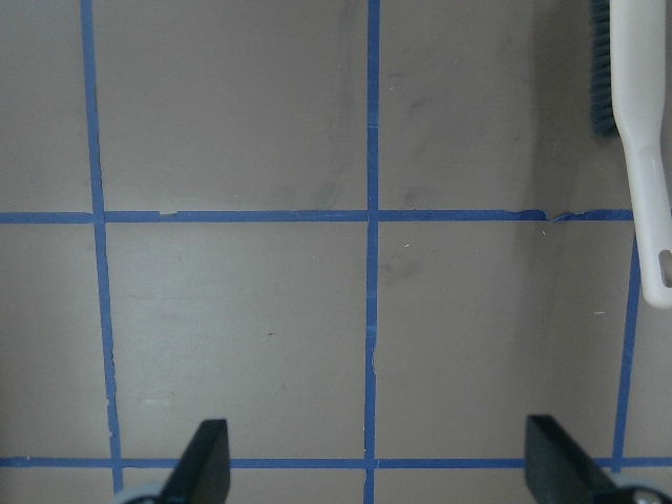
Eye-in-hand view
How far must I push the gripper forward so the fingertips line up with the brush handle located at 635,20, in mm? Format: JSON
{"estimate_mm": 212}

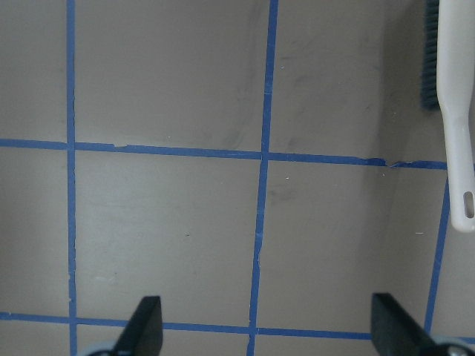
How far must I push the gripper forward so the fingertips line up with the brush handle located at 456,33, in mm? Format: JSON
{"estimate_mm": 215}

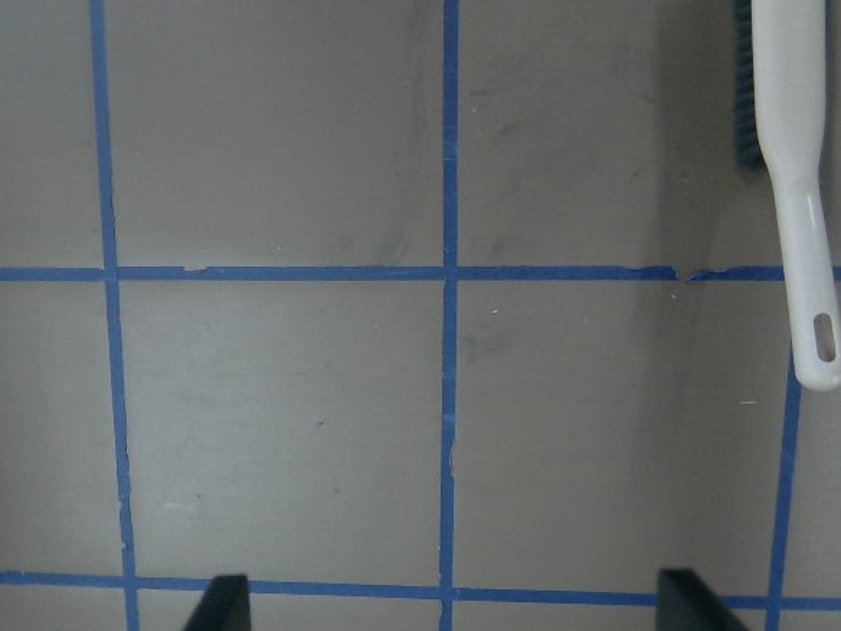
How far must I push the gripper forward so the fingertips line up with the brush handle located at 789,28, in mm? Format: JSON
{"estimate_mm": 235}

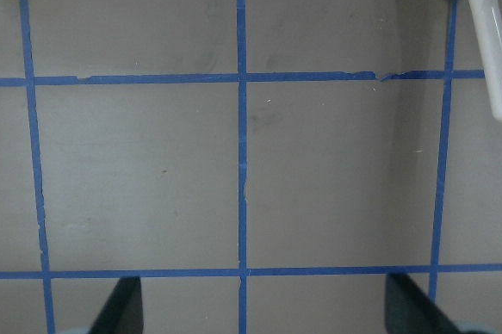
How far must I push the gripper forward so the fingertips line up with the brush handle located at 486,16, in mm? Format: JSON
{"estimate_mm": 243}

